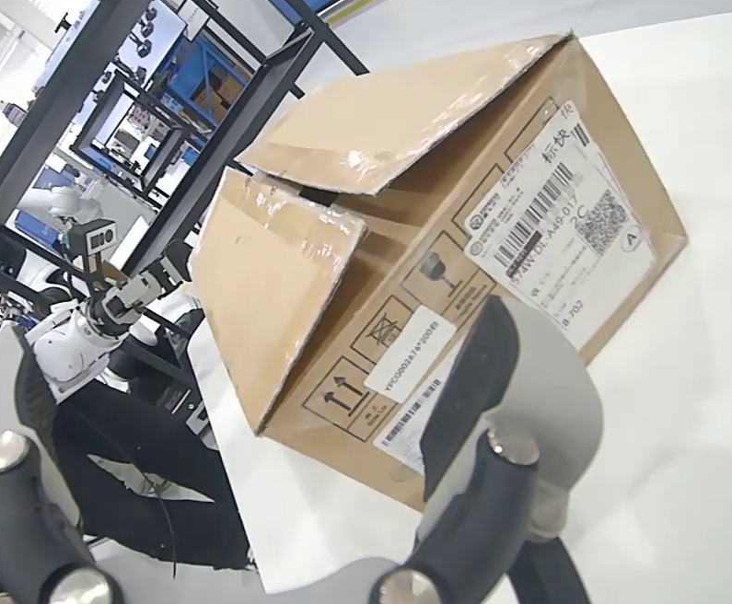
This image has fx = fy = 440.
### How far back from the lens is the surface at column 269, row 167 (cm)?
33.3 cm

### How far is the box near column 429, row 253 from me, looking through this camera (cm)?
23.3 cm

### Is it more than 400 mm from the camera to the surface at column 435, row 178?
nope

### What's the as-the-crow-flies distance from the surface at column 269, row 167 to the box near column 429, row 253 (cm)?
16.5 cm

